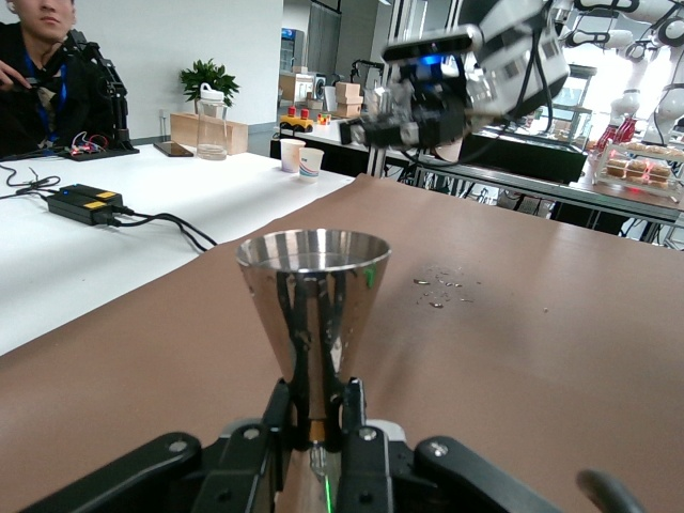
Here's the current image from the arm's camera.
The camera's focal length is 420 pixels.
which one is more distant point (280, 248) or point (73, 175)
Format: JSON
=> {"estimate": "point (73, 175)"}
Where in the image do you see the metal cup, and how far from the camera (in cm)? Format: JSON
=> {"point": [312, 310], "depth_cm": 11.4}
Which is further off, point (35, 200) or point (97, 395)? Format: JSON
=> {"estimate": "point (35, 200)"}
